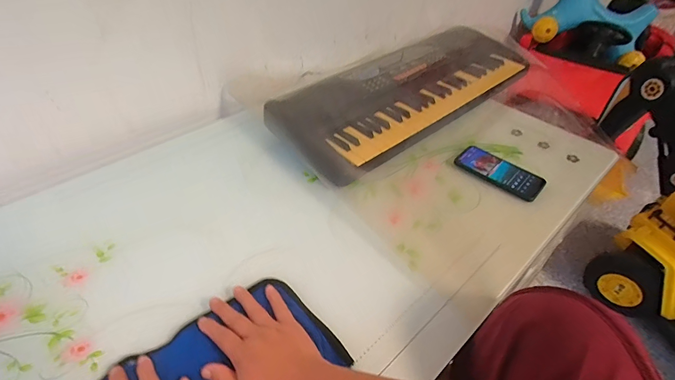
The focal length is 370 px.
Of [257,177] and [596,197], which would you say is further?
[596,197]

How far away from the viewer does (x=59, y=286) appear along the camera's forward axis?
0.538m

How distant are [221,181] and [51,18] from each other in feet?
1.210

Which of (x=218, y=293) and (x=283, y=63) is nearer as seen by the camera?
(x=218, y=293)

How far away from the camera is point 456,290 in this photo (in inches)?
21.32

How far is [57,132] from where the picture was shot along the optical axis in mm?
679

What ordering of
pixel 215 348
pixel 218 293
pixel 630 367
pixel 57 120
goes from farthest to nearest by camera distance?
pixel 57 120, pixel 218 293, pixel 215 348, pixel 630 367

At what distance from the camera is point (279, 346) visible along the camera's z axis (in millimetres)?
427

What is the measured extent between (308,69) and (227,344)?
739 millimetres

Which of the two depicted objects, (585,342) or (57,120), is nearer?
(585,342)

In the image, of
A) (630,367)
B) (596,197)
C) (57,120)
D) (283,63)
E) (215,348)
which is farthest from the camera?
(596,197)

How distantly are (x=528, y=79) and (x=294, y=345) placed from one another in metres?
0.980

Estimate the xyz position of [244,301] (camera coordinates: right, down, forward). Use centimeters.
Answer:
(-12.8, 15.5, 51.3)

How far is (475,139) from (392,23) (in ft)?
1.613

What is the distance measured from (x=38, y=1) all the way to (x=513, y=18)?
1.547 metres

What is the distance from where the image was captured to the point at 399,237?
24.25 inches

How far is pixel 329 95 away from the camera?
75.9 cm

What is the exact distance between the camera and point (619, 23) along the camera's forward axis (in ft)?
4.565

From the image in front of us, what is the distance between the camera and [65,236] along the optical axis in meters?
0.600

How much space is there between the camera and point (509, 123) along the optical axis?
871 mm

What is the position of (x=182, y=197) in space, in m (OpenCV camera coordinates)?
(-0.282, 0.014, 0.673)

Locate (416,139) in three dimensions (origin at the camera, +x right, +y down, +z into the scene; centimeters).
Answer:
(16.6, -10.6, 77.7)

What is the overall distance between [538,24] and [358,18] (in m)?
0.869
